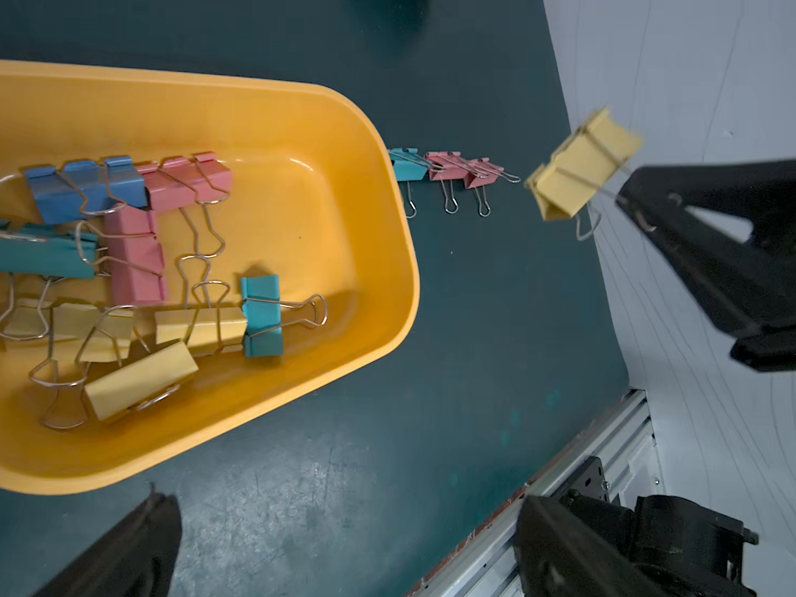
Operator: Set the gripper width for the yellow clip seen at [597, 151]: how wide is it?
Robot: 2.7 cm wide.
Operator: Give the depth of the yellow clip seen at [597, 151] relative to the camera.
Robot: It's about 17.7 cm away.
